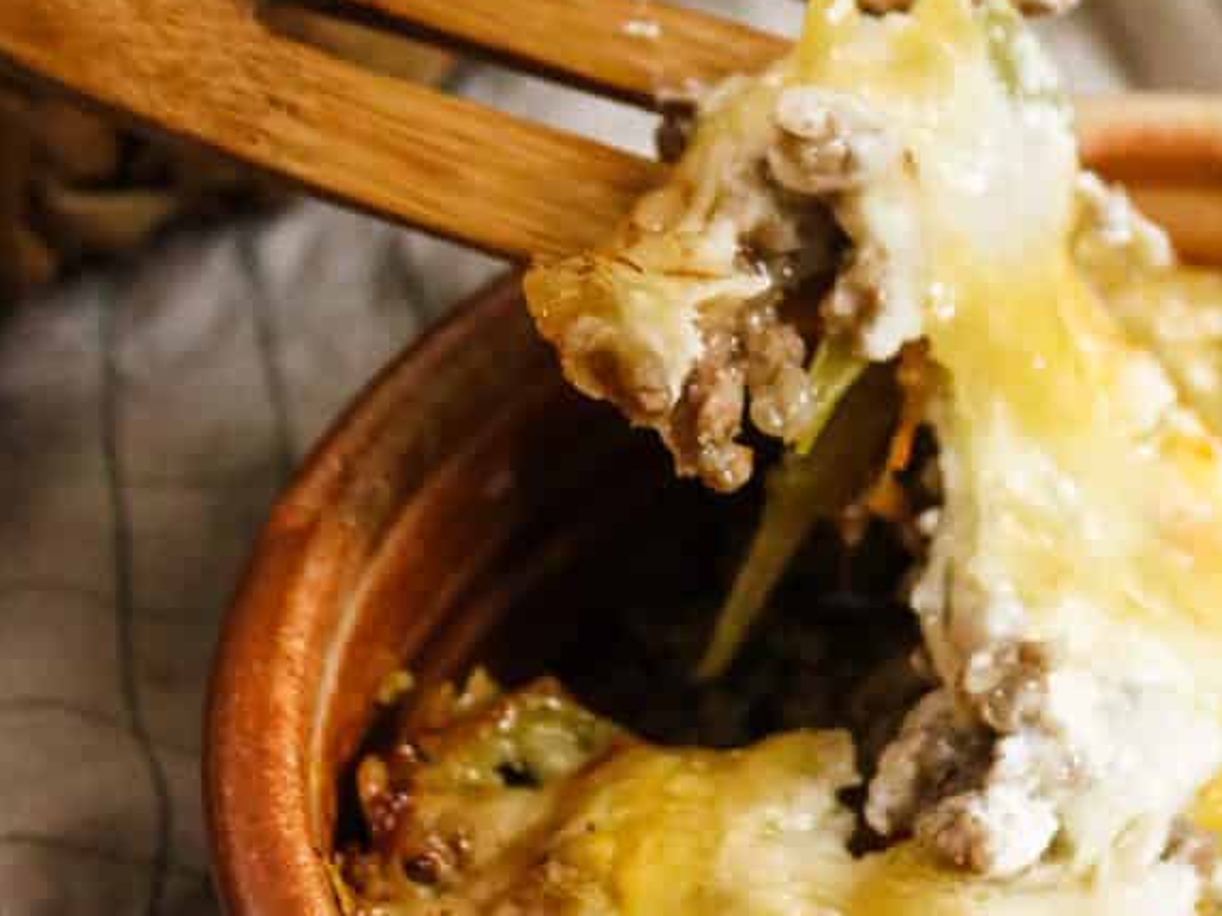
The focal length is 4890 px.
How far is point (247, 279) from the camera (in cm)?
61.2
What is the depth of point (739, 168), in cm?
46.5
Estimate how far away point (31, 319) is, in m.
0.608
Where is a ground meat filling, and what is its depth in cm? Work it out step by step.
Pixel: (957, 426)
Opposite edges: (765, 73), (1195, 897)
Size in the image = √((1195 - 765)² + (897 - 73)²) = 929 px
True size ≈ 8.9 cm
Distance = focal length · true size / size in the image = 4890 · 8.9 / 929 = 46.8 cm
